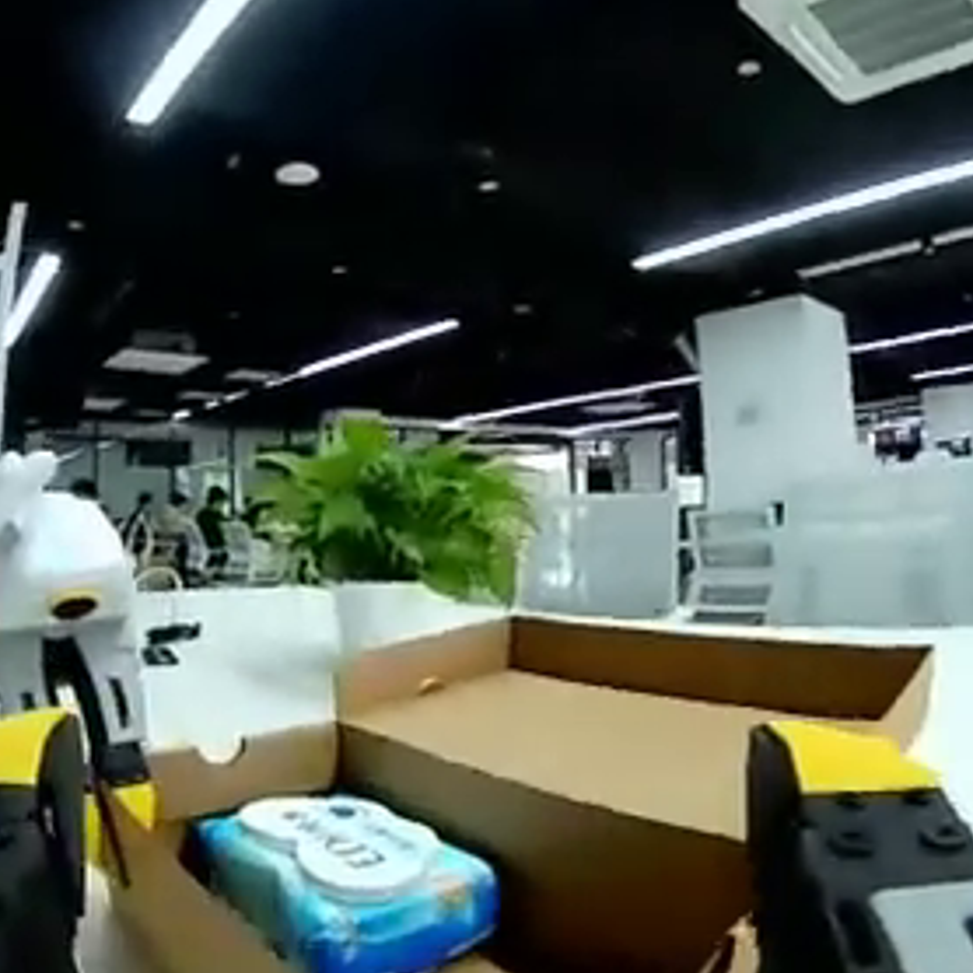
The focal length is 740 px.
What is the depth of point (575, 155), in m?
3.290
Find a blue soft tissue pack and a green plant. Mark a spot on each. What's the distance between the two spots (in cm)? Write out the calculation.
Blue soft tissue pack: at (358, 894), depth ~ 24.9 cm
Green plant: at (376, 509), depth ~ 88.5 cm
Gap across the image ~ 6.7 cm
Depth gap = 88.5 - 24.9 = 63.6 cm
Total distance = sqrt(gap across the image**2 + depth gap**2) = sqrt(6.7**2 + 63.6**2) = 64.0 cm
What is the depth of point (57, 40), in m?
2.368
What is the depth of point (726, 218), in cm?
372.8
